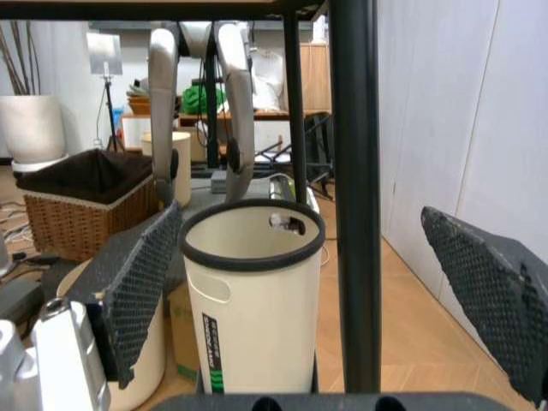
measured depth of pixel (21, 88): 2.26 m
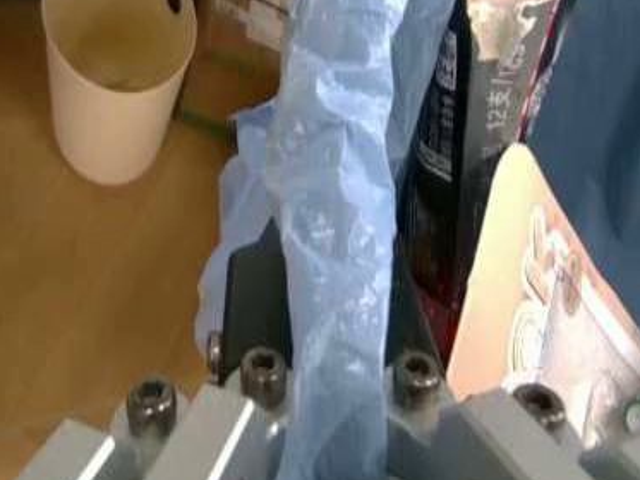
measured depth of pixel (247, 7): 0.95 m
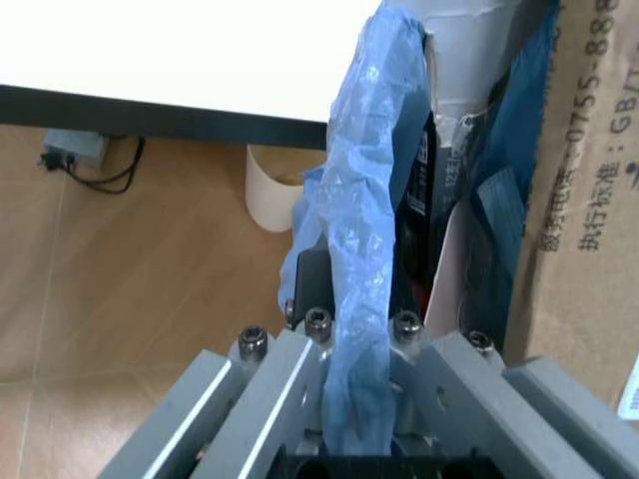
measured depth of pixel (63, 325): 0.77 m
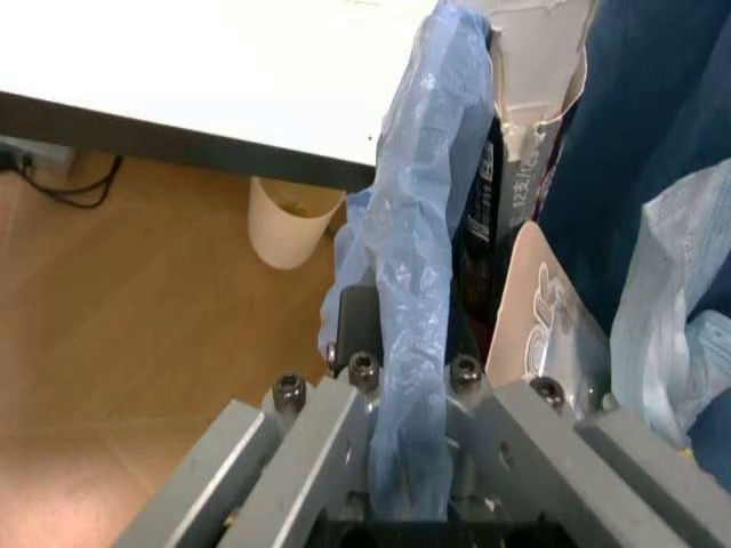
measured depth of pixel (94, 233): 0.85 m
